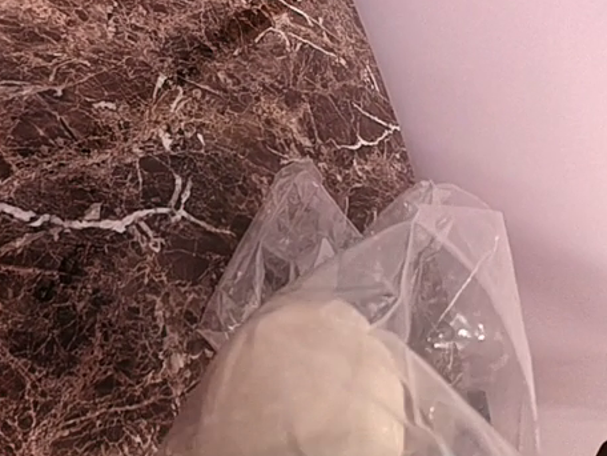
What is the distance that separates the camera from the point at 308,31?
46.8 cm

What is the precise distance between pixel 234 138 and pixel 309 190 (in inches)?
3.27

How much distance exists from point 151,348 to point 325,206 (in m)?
0.210

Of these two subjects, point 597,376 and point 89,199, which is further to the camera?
point 597,376

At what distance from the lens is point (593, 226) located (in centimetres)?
52.8

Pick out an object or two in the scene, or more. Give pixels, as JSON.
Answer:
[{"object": "bag", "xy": [438, 266]}]

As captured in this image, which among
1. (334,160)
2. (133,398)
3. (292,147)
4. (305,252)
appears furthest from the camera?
(334,160)

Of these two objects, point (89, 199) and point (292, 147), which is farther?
point (292, 147)

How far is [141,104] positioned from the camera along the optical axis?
10.64 inches

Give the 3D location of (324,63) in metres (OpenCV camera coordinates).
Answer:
(0.024, -0.179, 0.477)

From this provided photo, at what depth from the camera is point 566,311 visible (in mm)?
559

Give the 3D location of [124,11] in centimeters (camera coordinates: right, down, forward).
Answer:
(-12.1, -15.1, 27.5)

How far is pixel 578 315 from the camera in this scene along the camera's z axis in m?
0.548

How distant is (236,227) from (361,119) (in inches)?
10.20

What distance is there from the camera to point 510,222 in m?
0.598

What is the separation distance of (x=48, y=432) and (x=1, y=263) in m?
0.083

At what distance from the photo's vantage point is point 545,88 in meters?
0.546

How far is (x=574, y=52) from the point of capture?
20.23 inches
